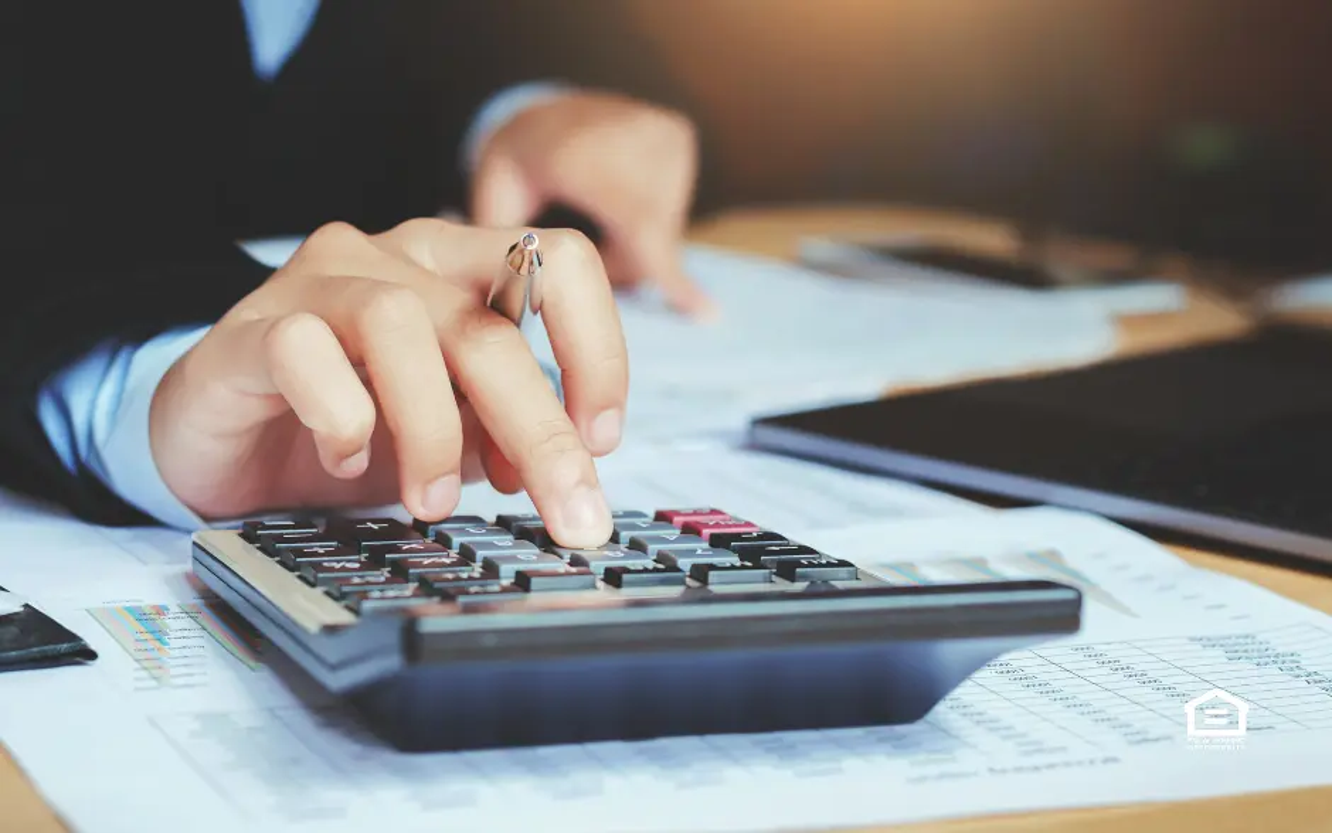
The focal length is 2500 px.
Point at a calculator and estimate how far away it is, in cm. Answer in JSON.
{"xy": [611, 628], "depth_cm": 53.4}
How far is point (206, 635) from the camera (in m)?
0.621
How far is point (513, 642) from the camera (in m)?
0.526
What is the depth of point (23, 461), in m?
0.775
